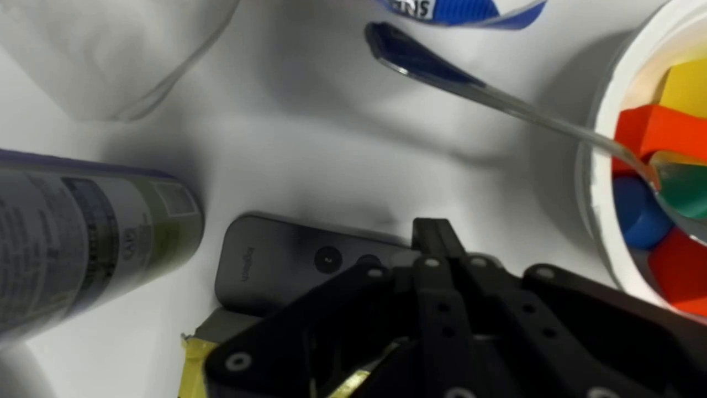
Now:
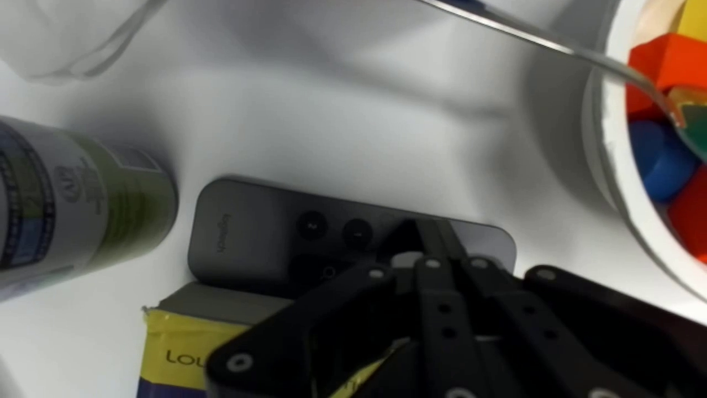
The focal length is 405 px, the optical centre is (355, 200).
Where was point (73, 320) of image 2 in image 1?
[107, 339]
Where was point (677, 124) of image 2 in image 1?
[656, 192]
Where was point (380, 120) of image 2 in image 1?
[393, 165]
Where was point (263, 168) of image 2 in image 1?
[285, 206]
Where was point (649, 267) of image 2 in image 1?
hidden
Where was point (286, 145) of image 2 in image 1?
[307, 185]
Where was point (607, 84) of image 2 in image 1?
[595, 155]
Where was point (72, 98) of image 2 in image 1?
[115, 138]
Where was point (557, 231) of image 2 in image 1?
hidden
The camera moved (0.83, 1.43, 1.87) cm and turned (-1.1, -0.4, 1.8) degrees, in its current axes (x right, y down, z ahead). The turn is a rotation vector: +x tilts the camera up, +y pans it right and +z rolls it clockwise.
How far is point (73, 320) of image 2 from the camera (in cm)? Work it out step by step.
Same point in image 1: (107, 339)
Lens distortion: small
Without the rotation = (107, 339) rotated by (1.1, 0.4, -1.8) degrees = (117, 337)
Disparity in x = 117 − 73 = 44 px
Pixels from centre = 117 − 355 = -238 px
Depth = (focal length × move right − pixels from centre × move ahead) / disparity = (405 × 0.83 − (-238) × 1.87) / 44 = (336.15 − (-445.06)) / 44 = 781.21 / 44 = 17.8 cm
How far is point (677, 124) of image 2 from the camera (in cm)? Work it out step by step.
Same point in image 1: (656, 192)
Lens distortion: small
Without the rotation = (656, 192) rotated by (1.1, 0.4, -1.8) degrees = (660, 175)
Disparity in y = 175 − 124 = 51 px
Pixels from centre = 175 − 200 = -25 px
Depth = (focal length × move down − pixels from centre × move ahead) / disparity = (405 × 1.43 − (-25) × 1.87) / 51 = (579.15 − (-46.75)) / 51 = 625.9 / 51 = 12.3 cm
